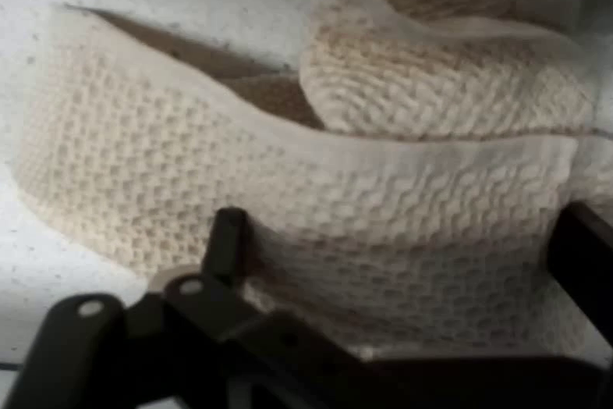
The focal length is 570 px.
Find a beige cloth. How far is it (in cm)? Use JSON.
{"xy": [401, 161], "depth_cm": 12.9}
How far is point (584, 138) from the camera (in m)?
0.14
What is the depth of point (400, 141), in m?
0.13
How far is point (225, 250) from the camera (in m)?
0.13
